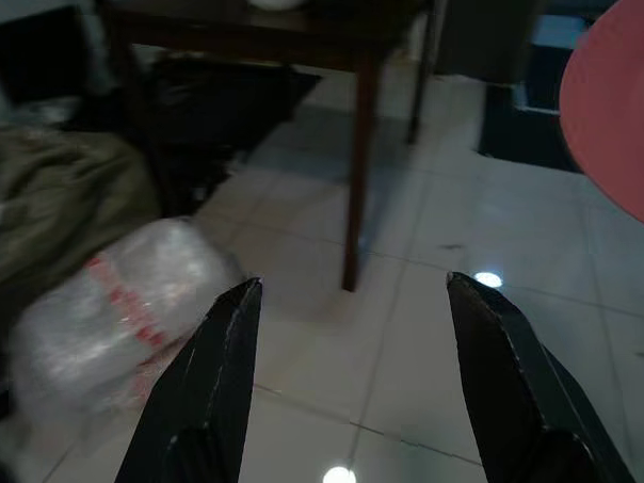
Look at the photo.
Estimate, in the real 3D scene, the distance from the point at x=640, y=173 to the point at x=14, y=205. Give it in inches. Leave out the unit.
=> 38.8
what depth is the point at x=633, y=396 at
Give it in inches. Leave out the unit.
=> 37.3
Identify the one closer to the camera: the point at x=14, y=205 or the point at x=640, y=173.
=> point at x=640, y=173
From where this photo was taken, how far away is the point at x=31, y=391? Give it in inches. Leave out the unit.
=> 34.0
